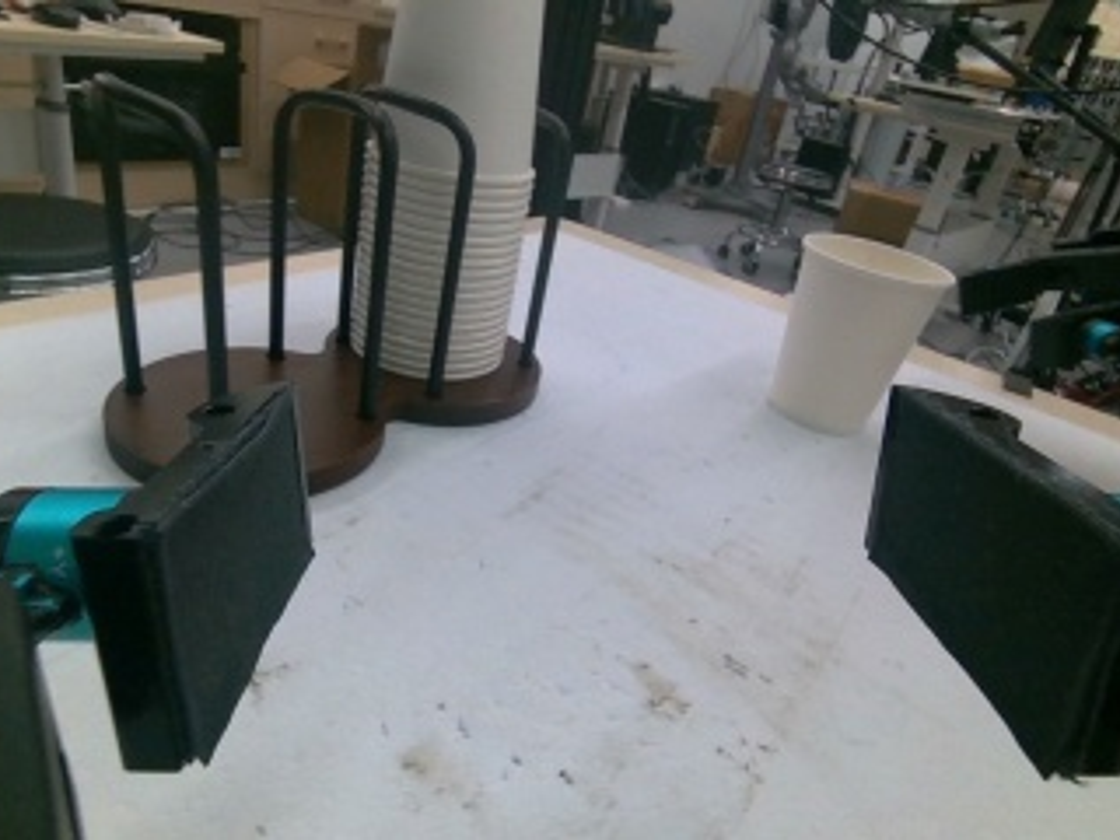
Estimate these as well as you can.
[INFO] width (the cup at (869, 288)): 6.0 cm.
